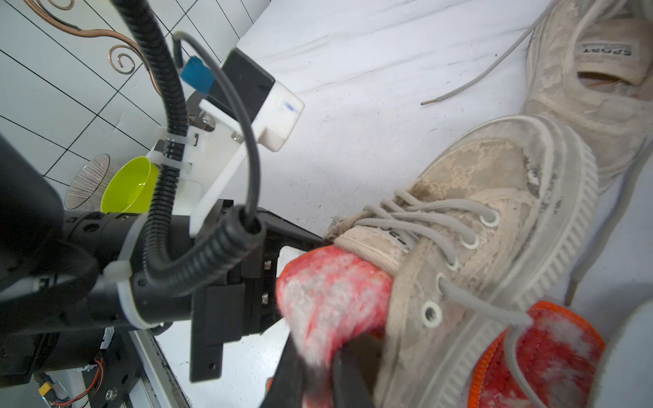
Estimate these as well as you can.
Q: Judging by depth only, is pixel <321, 217> nearer to the viewer than pixel <581, 156>? Format: JSON
A: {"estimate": false}
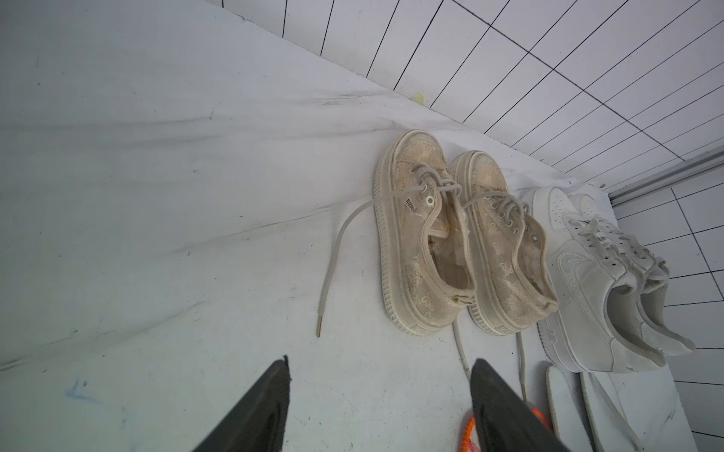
Q: Judging by depth only, is pixel <405, 243> nearer to the viewer than pixel <592, 100>? Format: JSON
A: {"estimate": true}
